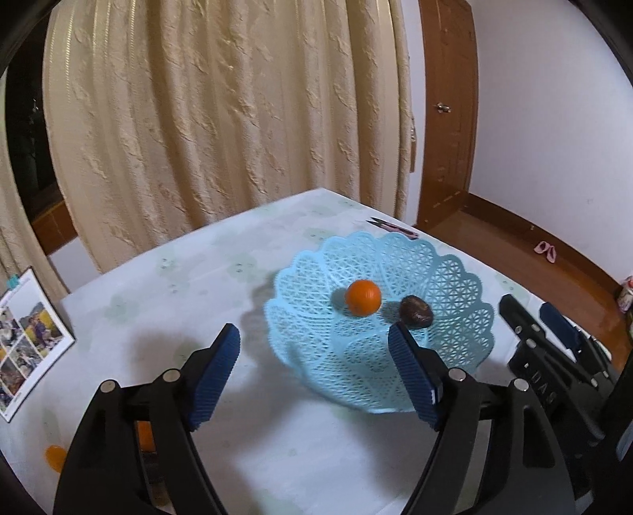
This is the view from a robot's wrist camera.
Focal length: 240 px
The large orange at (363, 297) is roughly thirty-seven millimetres across.
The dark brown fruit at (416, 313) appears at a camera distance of two hundred twenty-five millimetres.
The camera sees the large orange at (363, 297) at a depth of two hundred thirty-seven millimetres.
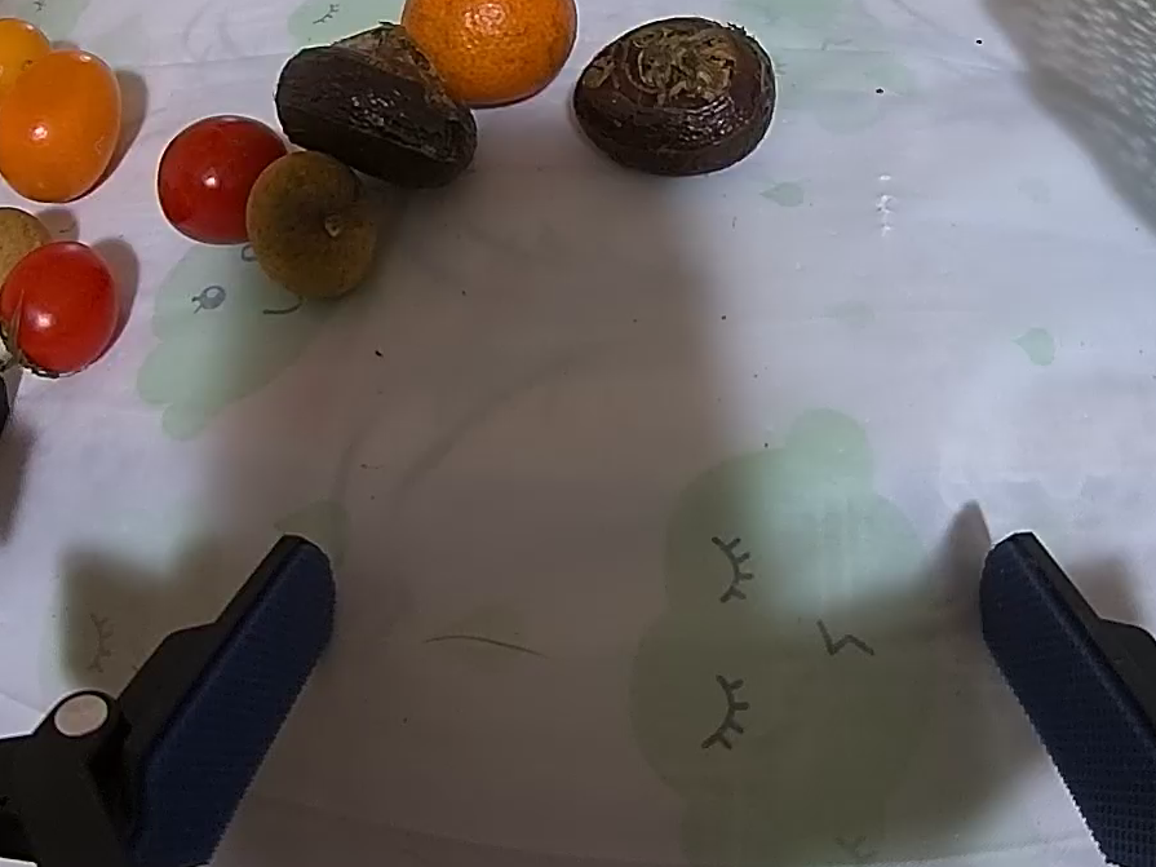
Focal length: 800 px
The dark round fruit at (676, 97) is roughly forty-one millimetres across.
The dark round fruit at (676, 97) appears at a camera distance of one hundred forty-nine millimetres.
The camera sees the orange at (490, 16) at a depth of one hundred fifty-five millimetres.
